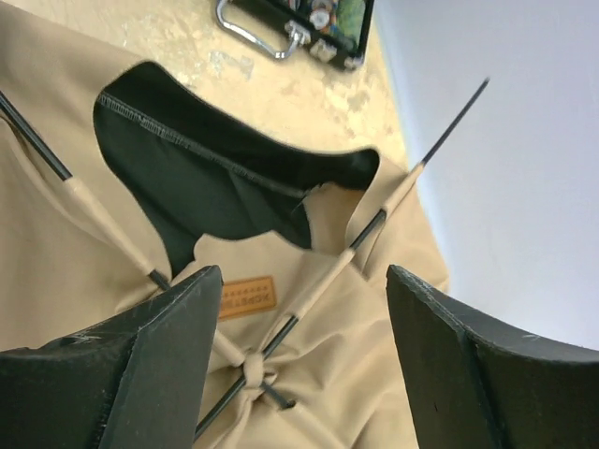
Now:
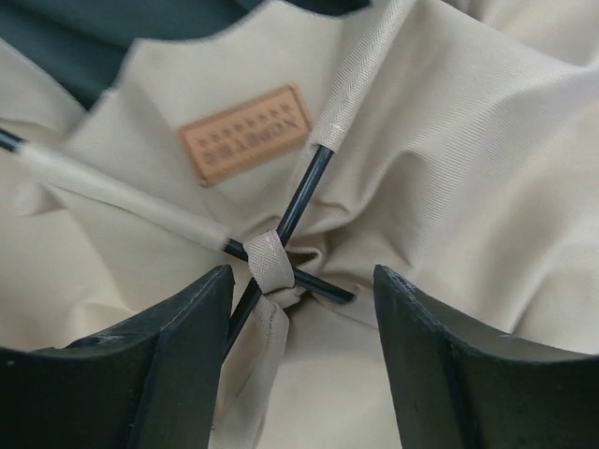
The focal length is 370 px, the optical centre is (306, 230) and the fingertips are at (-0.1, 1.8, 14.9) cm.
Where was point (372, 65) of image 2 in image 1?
[325, 285]
